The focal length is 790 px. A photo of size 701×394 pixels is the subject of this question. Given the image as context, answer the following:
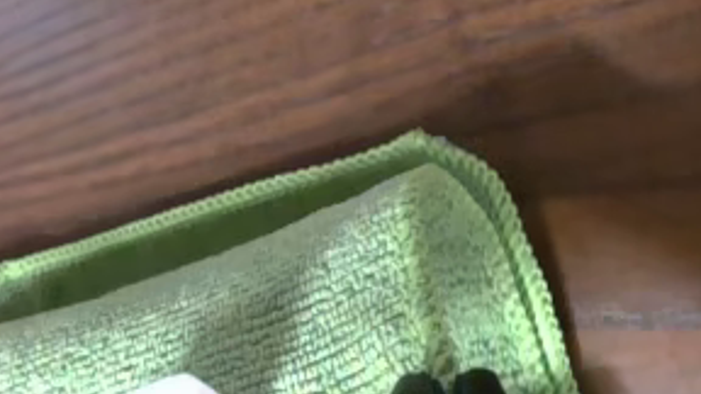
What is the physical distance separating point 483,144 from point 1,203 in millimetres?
151

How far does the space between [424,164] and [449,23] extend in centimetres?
3.0

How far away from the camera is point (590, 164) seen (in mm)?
141

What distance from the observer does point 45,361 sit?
0.182m

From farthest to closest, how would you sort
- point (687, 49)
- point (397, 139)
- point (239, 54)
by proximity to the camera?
point (239, 54) > point (397, 139) > point (687, 49)

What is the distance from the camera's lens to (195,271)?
17.3 cm

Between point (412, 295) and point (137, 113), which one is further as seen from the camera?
point (137, 113)

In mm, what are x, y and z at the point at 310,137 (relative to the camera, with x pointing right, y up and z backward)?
(-8, 13, -177)

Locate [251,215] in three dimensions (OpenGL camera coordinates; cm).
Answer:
(-2.1, -0.4, -18.2)

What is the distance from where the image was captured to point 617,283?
0.138 metres

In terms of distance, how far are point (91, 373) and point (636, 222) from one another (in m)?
0.116

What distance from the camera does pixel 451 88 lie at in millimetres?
157

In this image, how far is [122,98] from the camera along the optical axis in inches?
8.30

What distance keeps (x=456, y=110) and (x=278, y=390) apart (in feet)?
0.208

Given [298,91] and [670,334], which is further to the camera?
[298,91]

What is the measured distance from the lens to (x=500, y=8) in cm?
15.2

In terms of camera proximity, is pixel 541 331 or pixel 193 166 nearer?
pixel 541 331

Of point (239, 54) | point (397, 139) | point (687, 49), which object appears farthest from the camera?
point (239, 54)

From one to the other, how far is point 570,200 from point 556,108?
0.018 metres

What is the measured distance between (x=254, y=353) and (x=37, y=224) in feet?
0.335

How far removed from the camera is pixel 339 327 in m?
0.144

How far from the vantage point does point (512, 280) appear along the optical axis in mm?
145

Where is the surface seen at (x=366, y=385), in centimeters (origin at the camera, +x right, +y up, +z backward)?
(0.3, -3.3, -14.2)
